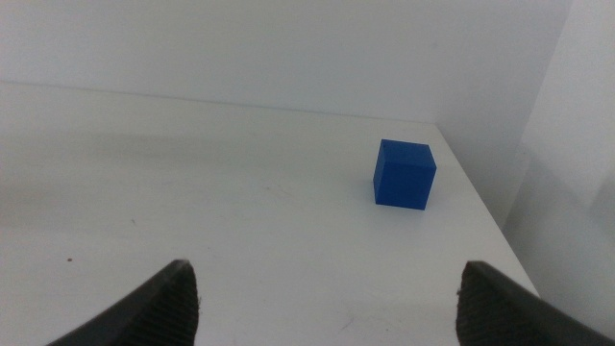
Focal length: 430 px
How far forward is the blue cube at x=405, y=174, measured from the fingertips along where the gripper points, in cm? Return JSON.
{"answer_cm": 30.5}
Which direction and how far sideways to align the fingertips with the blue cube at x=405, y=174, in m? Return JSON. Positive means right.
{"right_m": 0.089}
